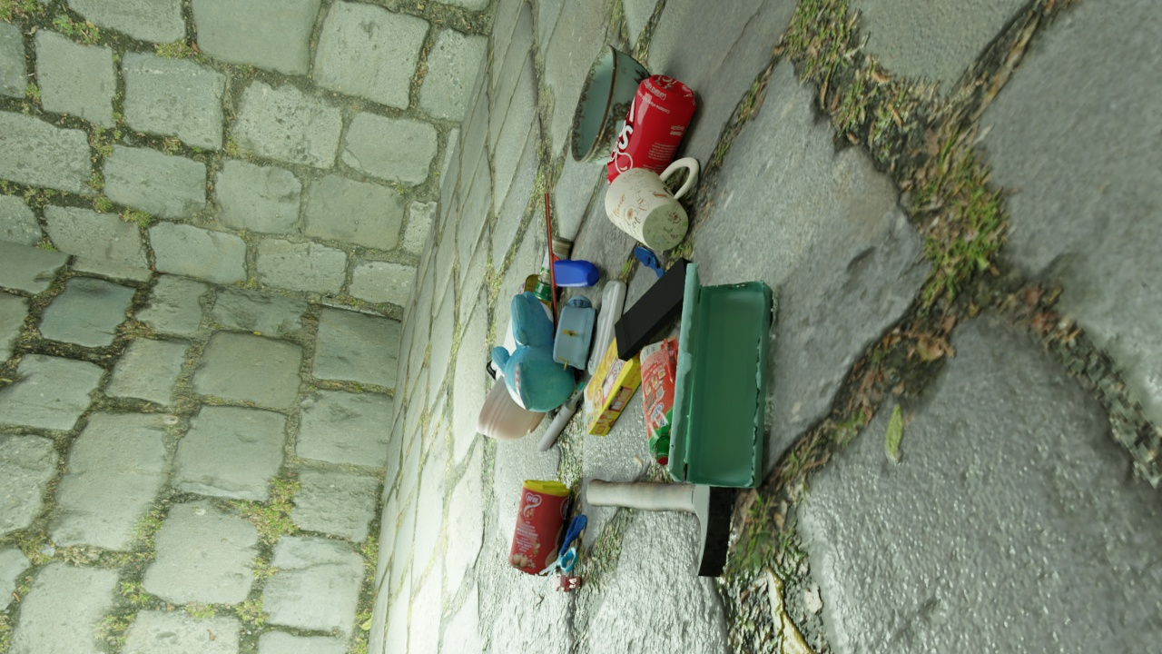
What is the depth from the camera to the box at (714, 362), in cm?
72.5
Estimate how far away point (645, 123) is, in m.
1.004
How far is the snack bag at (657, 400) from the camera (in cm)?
86.1
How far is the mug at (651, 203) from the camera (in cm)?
99.3
